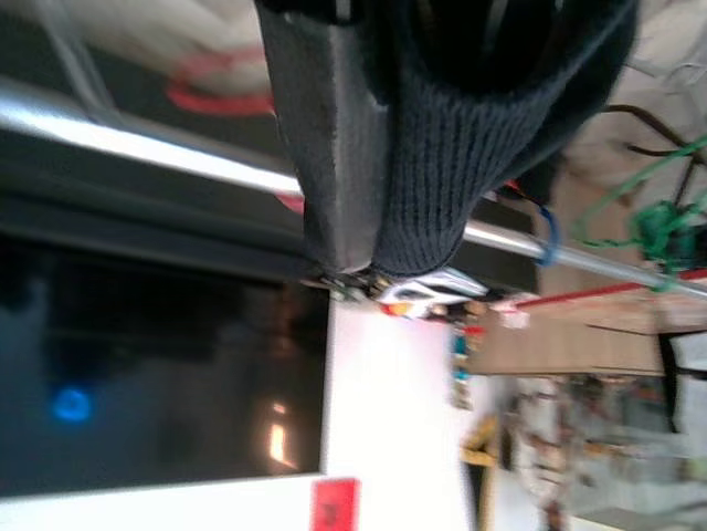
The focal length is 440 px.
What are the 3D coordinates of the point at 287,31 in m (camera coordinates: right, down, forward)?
(-0.010, -0.037, 0.069)

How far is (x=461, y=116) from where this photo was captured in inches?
2.94

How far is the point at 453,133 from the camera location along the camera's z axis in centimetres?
7.9

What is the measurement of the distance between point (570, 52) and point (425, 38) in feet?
0.073

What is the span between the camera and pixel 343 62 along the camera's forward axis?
70 millimetres

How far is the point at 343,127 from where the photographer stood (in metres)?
0.083

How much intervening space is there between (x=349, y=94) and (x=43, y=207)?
1043 millimetres

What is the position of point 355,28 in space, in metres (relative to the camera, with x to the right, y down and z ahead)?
(0.000, -0.036, 0.065)

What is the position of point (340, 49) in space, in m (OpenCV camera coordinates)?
(-0.002, -0.034, 0.068)

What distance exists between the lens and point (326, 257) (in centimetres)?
10.0

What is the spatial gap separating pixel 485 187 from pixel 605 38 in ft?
0.100

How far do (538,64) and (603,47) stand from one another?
1.2 centimetres

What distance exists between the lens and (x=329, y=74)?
0.238 ft

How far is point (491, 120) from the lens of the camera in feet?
0.245

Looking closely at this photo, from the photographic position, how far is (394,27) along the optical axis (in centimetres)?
6.8

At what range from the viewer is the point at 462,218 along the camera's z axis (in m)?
0.081

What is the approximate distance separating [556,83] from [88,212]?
1.055 m
